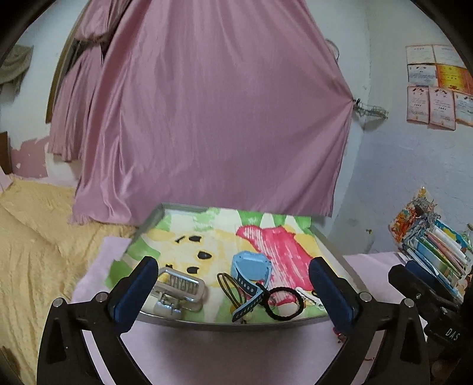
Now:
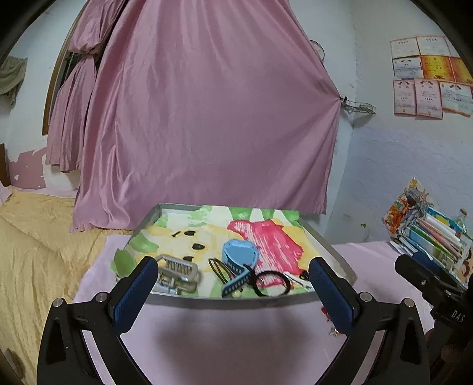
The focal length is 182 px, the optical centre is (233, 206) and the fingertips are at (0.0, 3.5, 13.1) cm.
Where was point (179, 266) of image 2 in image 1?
[183, 282]
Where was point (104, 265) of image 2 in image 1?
[100, 275]
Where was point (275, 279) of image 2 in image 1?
[287, 296]
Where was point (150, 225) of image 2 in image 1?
[152, 228]
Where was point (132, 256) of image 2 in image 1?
[130, 265]
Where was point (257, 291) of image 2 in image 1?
[269, 311]
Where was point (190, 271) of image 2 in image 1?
[196, 288]
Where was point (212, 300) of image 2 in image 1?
[220, 324]
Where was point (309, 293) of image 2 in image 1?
[324, 316]
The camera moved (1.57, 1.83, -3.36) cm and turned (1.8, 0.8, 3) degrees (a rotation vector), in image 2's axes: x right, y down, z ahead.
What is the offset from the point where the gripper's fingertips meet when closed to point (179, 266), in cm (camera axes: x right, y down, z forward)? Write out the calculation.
Same point in image 1: (183, 282)
Lens distortion: too large to triangulate
Depth by eye ≈ 22.7 cm
Right of the camera ≈ -7.2 cm
Down from the camera ≈ 8.0 cm
Offset = (right, down, depth) - fingertips = (-7.2, 8.0, 22.7) - (0.0, 3.5, 13.1) = (-7.2, 4.5, 9.6) cm
Between the fingers? no
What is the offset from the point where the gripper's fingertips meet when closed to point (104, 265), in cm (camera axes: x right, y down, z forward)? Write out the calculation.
Same point in image 1: (100, 275)
Lens distortion: too large to triangulate
Depth by eye ≈ 21.4 cm
Right of the camera ≈ -19.4 cm
Down from the camera ≈ 8.9 cm
Offset = (right, down, depth) - fingertips = (-19.4, 8.9, 21.4) - (0.0, 3.5, 13.1) = (-19.4, 5.4, 8.3) cm
Between the fingers? no
